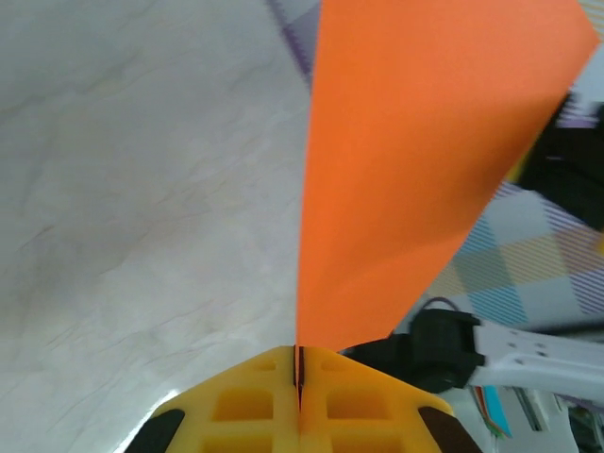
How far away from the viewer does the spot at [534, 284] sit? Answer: It's 68.0 cm away.
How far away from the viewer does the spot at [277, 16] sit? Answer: It's 67.3 cm away.
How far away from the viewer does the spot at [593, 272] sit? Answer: It's 62.5 cm away.
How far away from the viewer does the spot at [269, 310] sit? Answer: It's 39.3 cm away.
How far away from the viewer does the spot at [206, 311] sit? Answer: It's 32.9 cm away.
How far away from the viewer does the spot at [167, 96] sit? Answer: It's 36.5 cm away.
